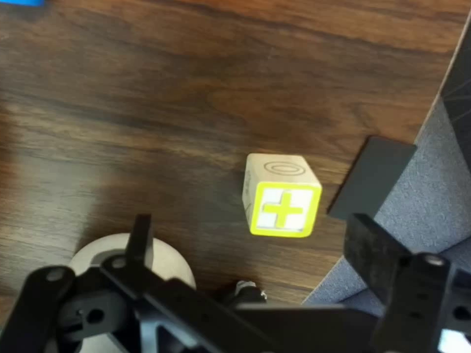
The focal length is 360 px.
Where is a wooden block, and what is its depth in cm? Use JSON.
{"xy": [282, 185], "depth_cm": 15.9}
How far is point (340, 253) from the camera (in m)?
0.215
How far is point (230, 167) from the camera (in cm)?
18.8
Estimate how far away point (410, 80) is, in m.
0.165
